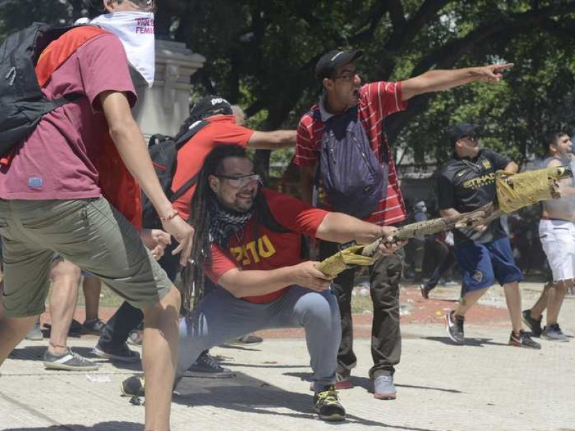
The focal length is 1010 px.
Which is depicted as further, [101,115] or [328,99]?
[328,99]

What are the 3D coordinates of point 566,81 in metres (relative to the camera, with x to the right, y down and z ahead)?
(8.26, -3.97, 29.92)

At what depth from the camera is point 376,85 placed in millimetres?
5648

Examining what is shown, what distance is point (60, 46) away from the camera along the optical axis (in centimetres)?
390

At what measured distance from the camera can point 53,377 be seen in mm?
5845

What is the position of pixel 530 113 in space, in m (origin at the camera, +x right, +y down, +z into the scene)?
(7.74, -3.26, 32.24)

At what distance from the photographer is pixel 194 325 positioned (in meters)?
5.13

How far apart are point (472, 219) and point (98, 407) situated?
208 centimetres

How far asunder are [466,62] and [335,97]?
1707cm

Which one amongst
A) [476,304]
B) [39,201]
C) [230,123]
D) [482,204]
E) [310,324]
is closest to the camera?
[39,201]

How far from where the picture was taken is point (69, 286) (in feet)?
21.0

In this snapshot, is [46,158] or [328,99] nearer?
[46,158]

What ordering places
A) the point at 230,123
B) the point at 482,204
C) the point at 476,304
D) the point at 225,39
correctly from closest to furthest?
1. the point at 230,123
2. the point at 482,204
3. the point at 476,304
4. the point at 225,39

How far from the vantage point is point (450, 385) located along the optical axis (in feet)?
20.5

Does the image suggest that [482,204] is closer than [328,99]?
No

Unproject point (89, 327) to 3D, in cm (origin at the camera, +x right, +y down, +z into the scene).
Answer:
(-156, 88, 796)

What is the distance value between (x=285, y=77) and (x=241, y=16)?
106 inches

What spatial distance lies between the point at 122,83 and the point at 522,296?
13700 millimetres

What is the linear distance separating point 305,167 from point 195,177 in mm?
695

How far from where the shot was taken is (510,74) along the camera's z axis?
2690 cm

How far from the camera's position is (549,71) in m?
30.1

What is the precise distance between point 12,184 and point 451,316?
5585mm

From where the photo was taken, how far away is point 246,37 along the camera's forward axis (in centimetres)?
2099
